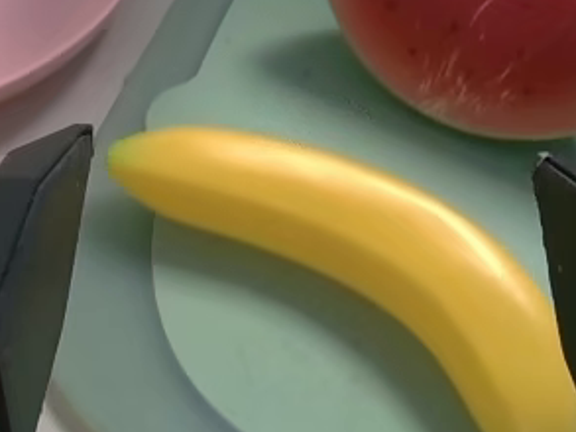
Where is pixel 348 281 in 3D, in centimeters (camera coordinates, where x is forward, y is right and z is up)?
(24.6, 1.9, -2.0)

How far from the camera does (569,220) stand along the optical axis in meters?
0.116

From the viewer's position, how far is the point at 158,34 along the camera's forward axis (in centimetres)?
30.5

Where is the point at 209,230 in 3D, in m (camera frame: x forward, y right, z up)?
(0.251, -0.026, -0.004)

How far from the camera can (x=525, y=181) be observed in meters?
0.291

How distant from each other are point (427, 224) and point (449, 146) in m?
0.066

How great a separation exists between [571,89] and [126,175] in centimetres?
15.3

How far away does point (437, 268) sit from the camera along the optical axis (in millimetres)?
234

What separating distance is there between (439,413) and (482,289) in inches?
1.58

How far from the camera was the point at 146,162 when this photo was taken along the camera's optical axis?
23.9 cm

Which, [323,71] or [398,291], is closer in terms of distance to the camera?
[398,291]

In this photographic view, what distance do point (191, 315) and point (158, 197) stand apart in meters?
0.039

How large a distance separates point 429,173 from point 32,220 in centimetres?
21.0

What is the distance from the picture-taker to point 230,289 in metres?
0.253

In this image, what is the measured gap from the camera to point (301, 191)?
23.9 centimetres

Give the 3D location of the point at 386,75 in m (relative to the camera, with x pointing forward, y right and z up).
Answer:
(0.288, 0.037, 0.053)

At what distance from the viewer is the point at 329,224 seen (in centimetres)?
23.8

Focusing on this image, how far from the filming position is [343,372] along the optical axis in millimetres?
244

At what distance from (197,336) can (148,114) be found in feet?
0.285
